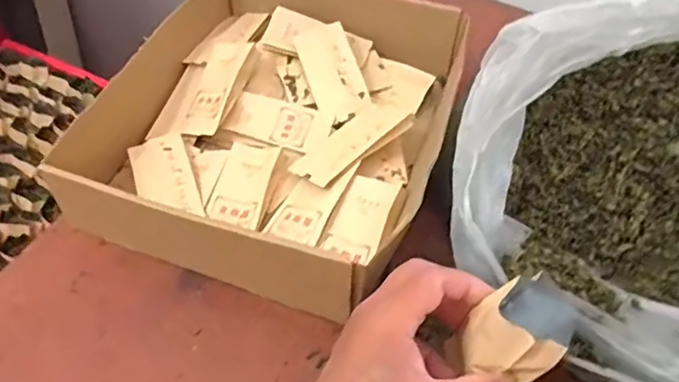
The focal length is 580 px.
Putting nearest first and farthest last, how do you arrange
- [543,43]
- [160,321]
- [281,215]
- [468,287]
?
[468,287]
[543,43]
[160,321]
[281,215]

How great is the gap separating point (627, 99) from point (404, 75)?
20.4 centimetres

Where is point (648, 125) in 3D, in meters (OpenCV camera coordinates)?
(0.236, -0.051, 0.468)

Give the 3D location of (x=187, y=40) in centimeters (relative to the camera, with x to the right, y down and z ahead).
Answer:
(-15.9, -15.7, 58.9)

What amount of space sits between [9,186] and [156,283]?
10.56 inches

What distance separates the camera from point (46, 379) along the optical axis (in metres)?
0.42

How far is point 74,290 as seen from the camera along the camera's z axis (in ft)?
1.50

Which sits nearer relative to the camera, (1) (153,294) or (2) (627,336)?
(2) (627,336)

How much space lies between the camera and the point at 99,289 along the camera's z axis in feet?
1.51

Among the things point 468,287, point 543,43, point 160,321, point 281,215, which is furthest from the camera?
point 281,215

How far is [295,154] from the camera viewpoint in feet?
1.72

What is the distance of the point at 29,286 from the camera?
46.2 cm

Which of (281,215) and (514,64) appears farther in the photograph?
(281,215)

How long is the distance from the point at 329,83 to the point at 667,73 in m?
0.28

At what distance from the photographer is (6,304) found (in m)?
0.45

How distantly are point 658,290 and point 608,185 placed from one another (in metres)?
0.08

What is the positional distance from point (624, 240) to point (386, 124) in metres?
0.20

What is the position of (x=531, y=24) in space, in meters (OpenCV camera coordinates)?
(0.126, -0.110, 0.392)

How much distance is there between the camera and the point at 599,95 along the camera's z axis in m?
0.47

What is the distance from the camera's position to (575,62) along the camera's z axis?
1.310 ft

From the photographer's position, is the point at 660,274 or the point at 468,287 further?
the point at 660,274

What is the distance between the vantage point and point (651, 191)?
0.46 metres

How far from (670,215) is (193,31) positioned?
0.46m
